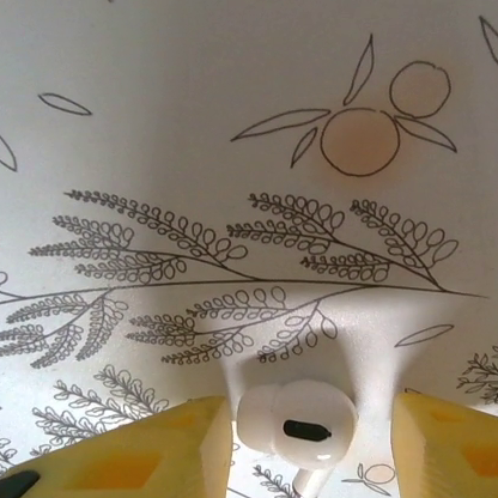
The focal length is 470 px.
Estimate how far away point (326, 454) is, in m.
0.084
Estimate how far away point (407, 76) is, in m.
0.065
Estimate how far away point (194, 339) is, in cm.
8.7
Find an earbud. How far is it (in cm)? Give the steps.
Pixel: (301, 420)
Endpoints: (261, 387), (339, 460)
Size in the image = sqrt((339 - 261)**2 + (460 - 387)**2) = 107 px
True size ~ 2.0 cm
Distance from the camera = focal length * true size / size in the image = 470 * 2.0 / 107 = 8.8 cm
